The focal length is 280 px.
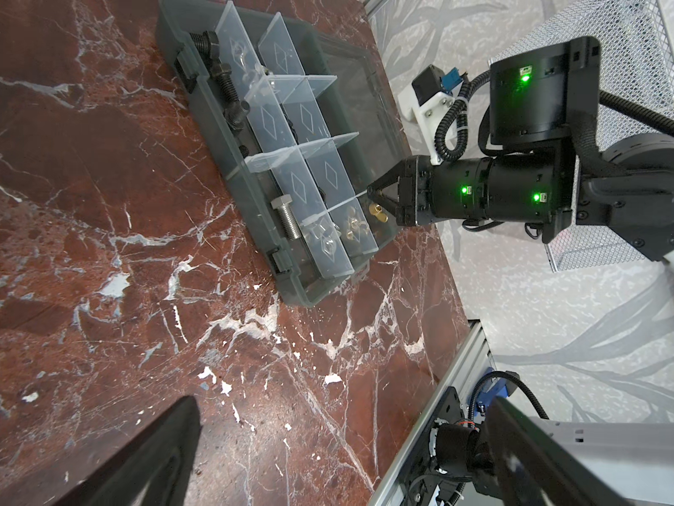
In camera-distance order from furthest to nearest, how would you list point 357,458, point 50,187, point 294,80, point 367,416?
point 367,416 > point 357,458 > point 294,80 > point 50,187

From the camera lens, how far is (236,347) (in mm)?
284

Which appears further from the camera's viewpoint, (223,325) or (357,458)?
(357,458)

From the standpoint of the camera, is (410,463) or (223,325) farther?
(410,463)

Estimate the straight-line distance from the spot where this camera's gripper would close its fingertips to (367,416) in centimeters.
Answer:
32.9

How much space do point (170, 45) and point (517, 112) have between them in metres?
0.308

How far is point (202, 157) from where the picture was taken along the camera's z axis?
0.296 m

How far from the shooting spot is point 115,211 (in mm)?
238

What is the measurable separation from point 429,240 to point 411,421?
0.320 m

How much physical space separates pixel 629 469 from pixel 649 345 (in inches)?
13.93

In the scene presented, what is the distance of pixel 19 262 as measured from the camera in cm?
19.8

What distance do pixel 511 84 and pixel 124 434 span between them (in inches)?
14.90

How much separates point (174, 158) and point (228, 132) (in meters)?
0.060

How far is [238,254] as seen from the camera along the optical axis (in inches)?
11.93

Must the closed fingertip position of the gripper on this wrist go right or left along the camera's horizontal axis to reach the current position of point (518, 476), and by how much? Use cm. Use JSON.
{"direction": "right", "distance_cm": 5.0}

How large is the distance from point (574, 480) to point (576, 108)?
8.97 inches

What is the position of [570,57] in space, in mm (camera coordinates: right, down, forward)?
(160, -125, 188)

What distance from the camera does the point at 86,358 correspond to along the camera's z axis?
8.30 inches

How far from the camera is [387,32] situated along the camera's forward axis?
62.7 centimetres

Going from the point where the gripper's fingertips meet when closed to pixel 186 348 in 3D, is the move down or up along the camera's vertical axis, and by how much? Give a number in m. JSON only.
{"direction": "down", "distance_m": 0.028}

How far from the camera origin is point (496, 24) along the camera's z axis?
504mm

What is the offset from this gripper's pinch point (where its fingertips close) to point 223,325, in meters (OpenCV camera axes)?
(-0.112, 0.015, 0.184)

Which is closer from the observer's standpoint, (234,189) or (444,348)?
(234,189)

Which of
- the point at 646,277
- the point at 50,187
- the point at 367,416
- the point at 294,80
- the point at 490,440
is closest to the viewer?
the point at 490,440

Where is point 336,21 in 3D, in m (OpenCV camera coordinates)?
(0.001, -0.393, 0.513)

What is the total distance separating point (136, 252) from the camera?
242mm

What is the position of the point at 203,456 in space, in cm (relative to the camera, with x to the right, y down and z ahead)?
(-11.4, 16.2, 24.7)
